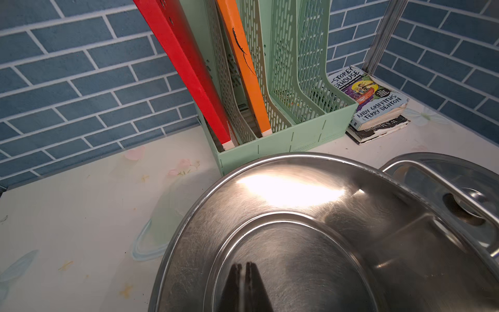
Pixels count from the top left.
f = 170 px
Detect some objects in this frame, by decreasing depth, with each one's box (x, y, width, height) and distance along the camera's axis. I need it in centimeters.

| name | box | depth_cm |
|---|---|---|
| green plastic file organizer | [183, 0, 174, 175] | 43.0 |
| orange book | [217, 0, 55, 136] | 20.2 |
| red book | [134, 0, 103, 150] | 19.0 |

